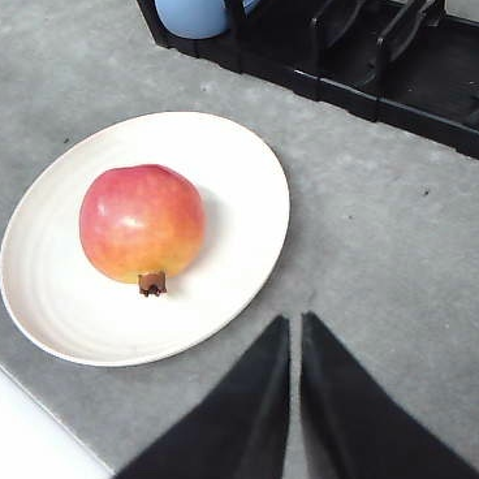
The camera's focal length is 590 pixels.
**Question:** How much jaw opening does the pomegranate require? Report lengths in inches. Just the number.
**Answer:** 3.0

